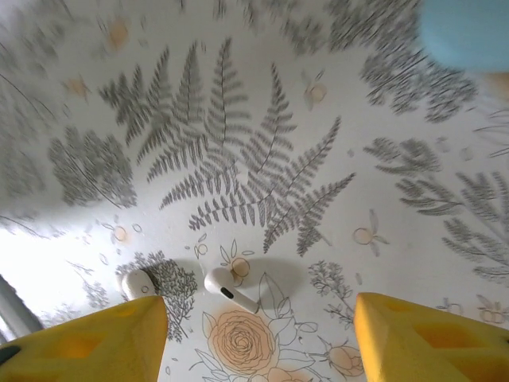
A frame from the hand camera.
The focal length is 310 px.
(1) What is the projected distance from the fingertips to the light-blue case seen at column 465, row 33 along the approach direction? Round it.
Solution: 2 in
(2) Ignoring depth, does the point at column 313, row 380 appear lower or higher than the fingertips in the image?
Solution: lower
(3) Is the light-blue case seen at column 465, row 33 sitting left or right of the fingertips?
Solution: right
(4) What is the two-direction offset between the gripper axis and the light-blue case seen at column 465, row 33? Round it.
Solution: right by 3 in, up by 3 in
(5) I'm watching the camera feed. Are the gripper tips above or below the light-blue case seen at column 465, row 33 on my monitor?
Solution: below
